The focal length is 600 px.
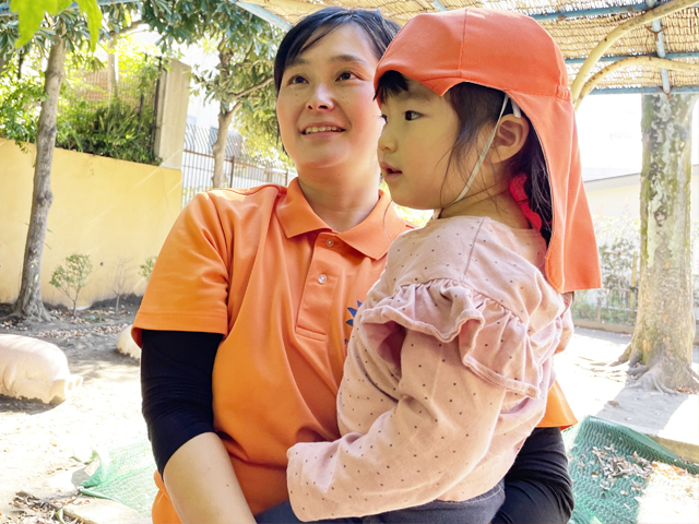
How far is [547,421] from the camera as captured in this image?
4.21 feet

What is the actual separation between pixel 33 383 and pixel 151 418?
447 cm

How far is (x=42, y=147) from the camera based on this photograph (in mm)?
7633

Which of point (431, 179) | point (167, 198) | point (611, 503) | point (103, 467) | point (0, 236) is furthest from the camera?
point (167, 198)

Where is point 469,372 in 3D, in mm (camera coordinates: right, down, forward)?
(177, 164, 885)

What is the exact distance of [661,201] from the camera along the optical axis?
23.3 ft

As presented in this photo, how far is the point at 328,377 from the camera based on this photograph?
47.7 inches

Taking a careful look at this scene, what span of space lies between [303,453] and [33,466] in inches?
139

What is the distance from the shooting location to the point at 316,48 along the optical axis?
4.75 feet

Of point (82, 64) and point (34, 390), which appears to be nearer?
point (34, 390)

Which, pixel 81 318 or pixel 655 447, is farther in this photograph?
pixel 81 318

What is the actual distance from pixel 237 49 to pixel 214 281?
729 centimetres

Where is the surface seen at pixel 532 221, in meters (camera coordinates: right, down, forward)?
(0.34, -0.08, 1.11)

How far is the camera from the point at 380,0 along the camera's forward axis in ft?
9.43

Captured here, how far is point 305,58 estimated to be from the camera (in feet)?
4.76

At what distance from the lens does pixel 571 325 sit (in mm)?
1236

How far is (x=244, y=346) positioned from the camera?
3.88 feet

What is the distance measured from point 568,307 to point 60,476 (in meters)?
3.54

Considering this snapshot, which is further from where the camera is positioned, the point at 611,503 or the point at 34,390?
the point at 34,390

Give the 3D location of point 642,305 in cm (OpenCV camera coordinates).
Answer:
(360, 53, 732)

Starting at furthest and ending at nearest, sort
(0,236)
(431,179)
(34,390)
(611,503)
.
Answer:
1. (0,236)
2. (34,390)
3. (611,503)
4. (431,179)

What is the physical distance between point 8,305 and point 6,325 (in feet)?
3.35

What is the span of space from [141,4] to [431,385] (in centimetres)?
700
